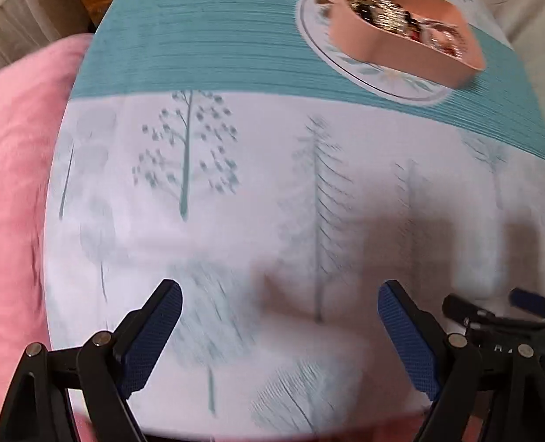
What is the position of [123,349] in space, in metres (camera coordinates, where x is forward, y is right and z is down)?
(0.067, -0.046, 0.040)

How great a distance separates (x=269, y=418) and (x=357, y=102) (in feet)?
0.91

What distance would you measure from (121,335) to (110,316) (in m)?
0.13

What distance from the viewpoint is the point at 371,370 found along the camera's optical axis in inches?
7.36

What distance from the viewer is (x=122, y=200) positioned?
0.19 metres

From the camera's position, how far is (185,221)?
0.19 metres

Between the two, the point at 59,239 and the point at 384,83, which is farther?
the point at 384,83

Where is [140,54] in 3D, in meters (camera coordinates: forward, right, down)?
(0.201, -0.128, -0.159)

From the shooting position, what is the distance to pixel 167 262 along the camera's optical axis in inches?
7.24

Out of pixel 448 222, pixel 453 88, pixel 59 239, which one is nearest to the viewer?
pixel 59 239

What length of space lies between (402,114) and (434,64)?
0.231ft

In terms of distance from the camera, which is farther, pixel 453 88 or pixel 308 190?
pixel 453 88

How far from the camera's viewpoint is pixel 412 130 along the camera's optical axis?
0.21 meters

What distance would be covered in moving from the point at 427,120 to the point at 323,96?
10.8cm

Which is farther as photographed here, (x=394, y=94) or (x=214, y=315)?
(x=394, y=94)

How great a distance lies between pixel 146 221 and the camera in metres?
0.19

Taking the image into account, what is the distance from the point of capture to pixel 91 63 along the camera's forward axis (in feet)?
0.64

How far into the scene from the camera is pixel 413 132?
0.21m

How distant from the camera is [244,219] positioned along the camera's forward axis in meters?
0.19

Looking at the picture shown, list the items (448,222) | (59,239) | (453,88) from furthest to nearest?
(453,88) → (448,222) → (59,239)

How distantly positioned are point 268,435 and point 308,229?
0.18 metres

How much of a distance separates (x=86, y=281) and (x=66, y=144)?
0.404 ft

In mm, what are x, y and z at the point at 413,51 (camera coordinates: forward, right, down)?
(189, 130, -157)
